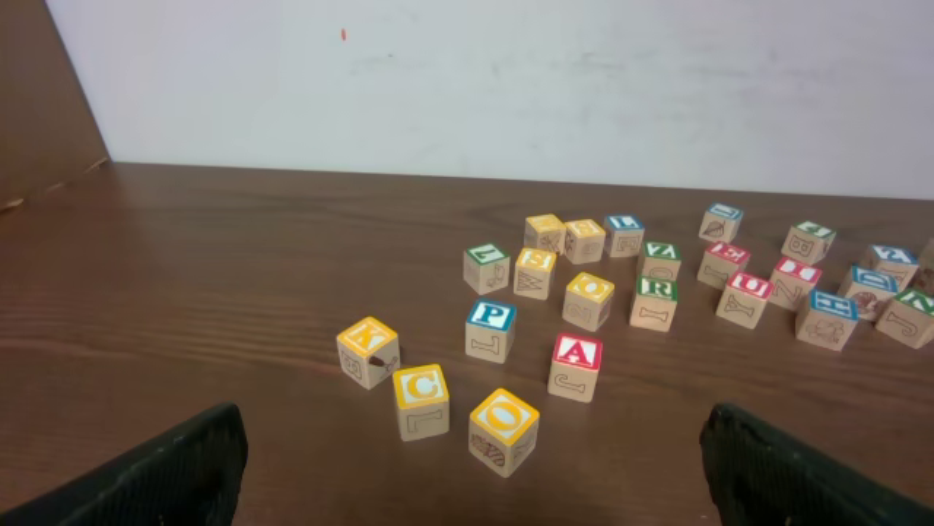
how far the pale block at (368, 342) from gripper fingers 0.226 metres
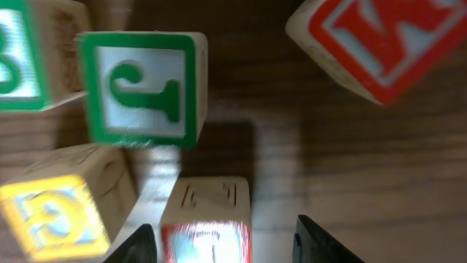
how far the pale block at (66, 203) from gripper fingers 0.050 metres
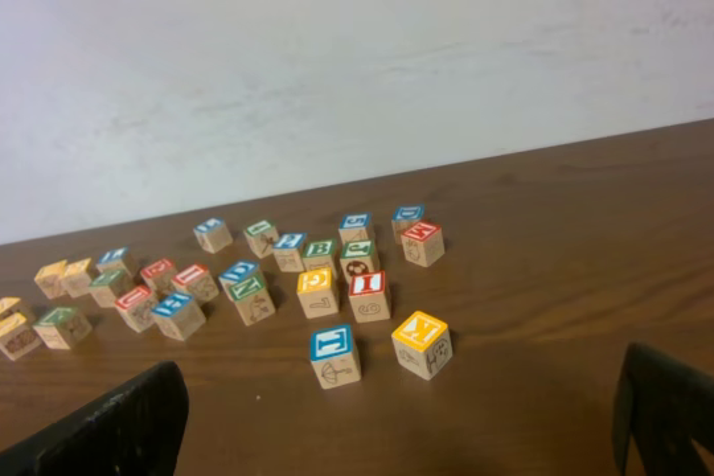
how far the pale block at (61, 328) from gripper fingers 0.446 metres
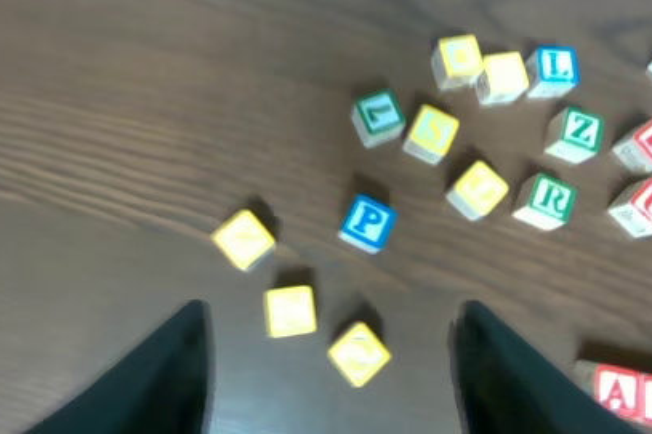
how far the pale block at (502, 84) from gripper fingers 0.343 metres
